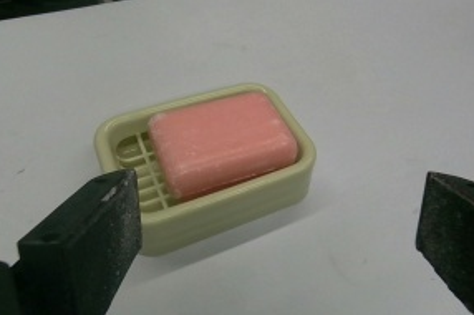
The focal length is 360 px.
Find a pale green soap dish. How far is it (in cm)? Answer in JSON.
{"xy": [178, 222], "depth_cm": 18.9}
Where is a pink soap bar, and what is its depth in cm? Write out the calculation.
Position in the image: (222, 140)
Edges: (160, 161), (283, 120)
Size in pixels = √((283 − 160)² + (161 − 120)²) = 130 px
Actual size ≈ 7.5 cm
Distance = focal length × actual size ÷ size in pixels = 360 × 7.5 ÷ 130 = 20.8 cm
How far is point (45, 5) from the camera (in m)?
1.454
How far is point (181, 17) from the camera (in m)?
0.356
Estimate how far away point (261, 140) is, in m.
0.204
